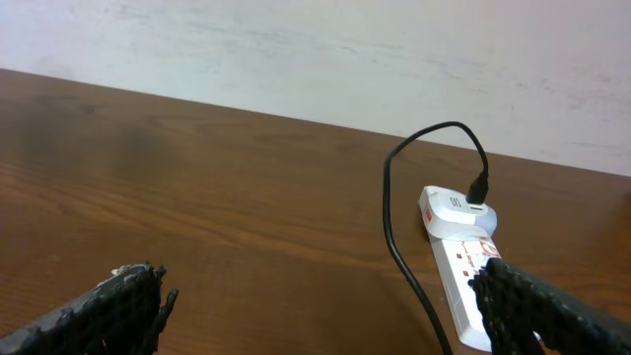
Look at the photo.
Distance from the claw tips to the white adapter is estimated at twenty-eight centimetres.
